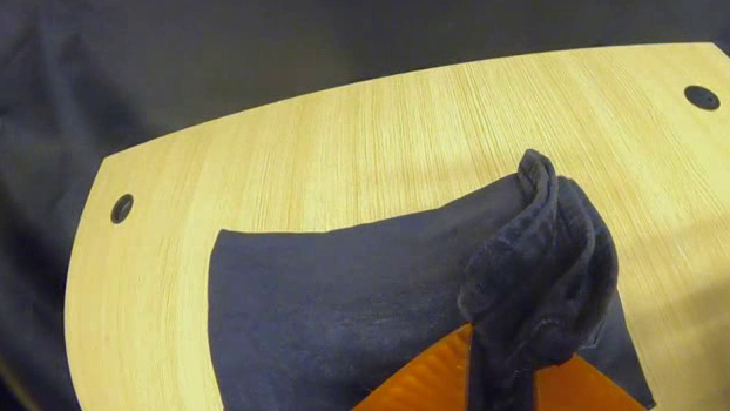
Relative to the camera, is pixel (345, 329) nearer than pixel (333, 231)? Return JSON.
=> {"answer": true}
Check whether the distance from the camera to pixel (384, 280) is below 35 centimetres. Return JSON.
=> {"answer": true}
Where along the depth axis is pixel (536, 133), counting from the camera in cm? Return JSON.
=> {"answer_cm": 31.6}
